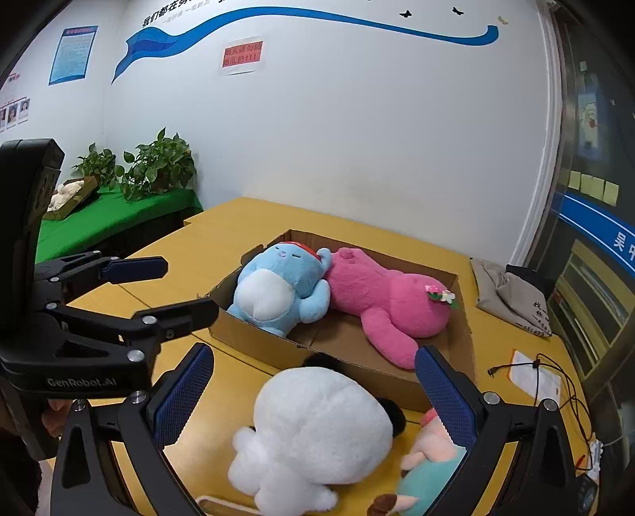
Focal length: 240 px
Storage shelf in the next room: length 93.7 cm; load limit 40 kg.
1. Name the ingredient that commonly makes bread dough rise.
yeast
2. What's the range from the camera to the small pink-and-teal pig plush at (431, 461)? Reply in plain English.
The small pink-and-teal pig plush at (431, 461) lies at roughly 18.0 cm from the camera.
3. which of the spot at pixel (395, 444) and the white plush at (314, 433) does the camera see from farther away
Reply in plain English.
Of the spot at pixel (395, 444) and the white plush at (314, 433), the one sitting further away is the spot at pixel (395, 444).
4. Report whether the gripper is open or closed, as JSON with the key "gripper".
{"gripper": "open"}
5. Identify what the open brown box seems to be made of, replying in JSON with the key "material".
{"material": "cardboard"}
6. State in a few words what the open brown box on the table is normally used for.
holding or shipping items
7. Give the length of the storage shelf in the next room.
93.7 cm
